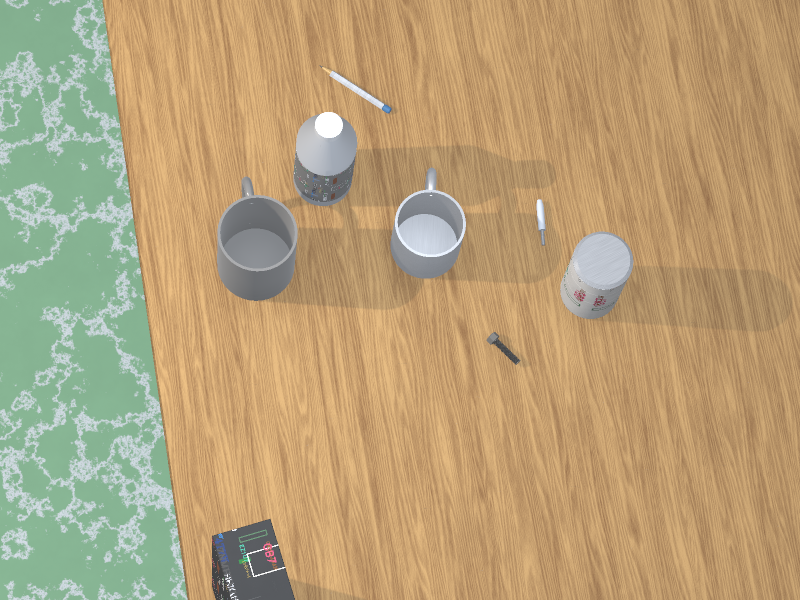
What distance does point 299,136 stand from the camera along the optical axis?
9.670 feet

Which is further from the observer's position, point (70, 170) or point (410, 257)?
point (70, 170)

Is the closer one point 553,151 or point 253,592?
point 253,592

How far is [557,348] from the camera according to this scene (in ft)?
9.936

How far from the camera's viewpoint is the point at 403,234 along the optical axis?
3051 millimetres

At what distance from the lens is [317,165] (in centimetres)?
294.0

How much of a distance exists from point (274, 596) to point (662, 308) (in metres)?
0.645

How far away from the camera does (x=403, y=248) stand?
297.8 cm

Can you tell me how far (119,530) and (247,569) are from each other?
1.195 m

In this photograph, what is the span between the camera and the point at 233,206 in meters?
2.937

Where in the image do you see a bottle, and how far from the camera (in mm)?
(324,159), 2933 mm

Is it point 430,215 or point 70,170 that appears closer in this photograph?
point 430,215

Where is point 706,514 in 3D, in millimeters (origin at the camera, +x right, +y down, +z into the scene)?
(338, 237, 2985)

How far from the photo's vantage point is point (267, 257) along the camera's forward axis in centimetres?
303.2

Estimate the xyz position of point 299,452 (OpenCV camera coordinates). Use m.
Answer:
(-0.111, 0.168, 2.974)

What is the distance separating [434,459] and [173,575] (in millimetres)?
925

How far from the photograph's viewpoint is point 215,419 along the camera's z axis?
117.28 inches

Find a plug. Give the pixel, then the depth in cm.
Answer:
(541, 220), 306.2 cm

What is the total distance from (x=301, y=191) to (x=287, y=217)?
0.096 metres
